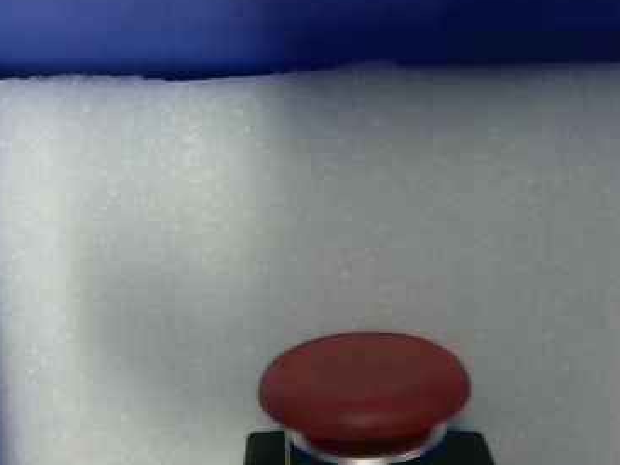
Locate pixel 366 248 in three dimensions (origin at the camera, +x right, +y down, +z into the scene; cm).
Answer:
(1.3, 0.4, 18.7)

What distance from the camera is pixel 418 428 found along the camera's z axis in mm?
141

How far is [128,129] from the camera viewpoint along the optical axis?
0.18m

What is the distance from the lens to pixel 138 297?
193 millimetres

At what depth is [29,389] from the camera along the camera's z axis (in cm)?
20.0

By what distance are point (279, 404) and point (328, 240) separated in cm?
5.0

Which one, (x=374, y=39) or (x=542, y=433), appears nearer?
(x=374, y=39)

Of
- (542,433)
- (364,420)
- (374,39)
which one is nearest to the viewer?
(364,420)

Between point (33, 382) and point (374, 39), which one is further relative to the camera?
point (33, 382)

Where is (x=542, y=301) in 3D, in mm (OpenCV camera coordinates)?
(55, 16, 188)

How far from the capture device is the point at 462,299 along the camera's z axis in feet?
0.62

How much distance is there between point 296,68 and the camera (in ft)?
0.60

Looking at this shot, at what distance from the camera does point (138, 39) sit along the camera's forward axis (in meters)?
0.17

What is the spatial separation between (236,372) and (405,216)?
56 mm

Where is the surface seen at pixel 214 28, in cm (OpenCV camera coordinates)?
(-2.1, -4.4, 17.0)

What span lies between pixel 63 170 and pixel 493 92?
0.333 ft

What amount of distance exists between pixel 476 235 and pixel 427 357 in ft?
0.13

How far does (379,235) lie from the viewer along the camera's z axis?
0.612 ft

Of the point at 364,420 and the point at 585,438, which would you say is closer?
the point at 364,420

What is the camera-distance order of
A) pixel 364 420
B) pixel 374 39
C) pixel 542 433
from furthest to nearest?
pixel 542 433
pixel 374 39
pixel 364 420

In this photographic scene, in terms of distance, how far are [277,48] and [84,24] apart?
0.04m

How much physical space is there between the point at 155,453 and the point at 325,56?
10.6 cm

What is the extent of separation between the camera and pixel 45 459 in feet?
0.67
